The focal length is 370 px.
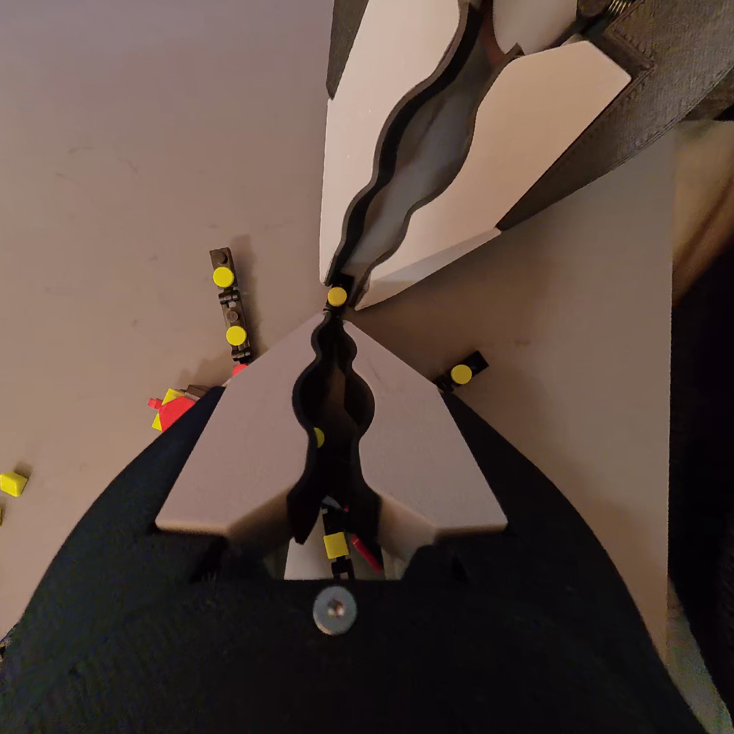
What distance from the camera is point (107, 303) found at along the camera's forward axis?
0.15 metres

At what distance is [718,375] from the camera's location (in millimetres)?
168

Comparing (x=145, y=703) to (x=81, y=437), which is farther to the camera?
(x=81, y=437)

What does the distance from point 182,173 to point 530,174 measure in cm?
14.6

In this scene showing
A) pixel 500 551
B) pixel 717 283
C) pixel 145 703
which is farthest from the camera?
pixel 717 283

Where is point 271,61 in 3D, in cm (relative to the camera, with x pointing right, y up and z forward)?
(-4.5, 14.2, 16.5)

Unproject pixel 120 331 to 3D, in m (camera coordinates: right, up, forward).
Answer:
(-0.110, 0.016, 0.155)

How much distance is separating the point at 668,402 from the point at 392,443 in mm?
147

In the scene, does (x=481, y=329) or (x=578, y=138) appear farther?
(x=481, y=329)

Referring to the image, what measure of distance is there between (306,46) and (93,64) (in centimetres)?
10.0

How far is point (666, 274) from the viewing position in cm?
16.9

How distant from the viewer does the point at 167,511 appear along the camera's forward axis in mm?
65

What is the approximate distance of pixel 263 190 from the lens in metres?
0.16

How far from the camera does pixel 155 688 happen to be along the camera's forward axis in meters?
0.04

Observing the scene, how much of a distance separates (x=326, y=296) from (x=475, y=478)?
4.26 inches

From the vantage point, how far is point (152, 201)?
0.520ft

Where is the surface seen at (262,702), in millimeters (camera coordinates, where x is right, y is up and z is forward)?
(-12, -38, 42)

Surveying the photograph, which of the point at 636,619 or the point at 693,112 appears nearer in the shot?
the point at 636,619

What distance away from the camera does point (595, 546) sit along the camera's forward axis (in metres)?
0.07

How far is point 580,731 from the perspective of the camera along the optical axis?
43mm

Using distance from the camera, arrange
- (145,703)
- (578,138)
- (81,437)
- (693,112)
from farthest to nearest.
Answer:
(693,112), (81,437), (578,138), (145,703)

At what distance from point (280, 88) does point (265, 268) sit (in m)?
0.09

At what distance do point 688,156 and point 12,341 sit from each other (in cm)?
37.2
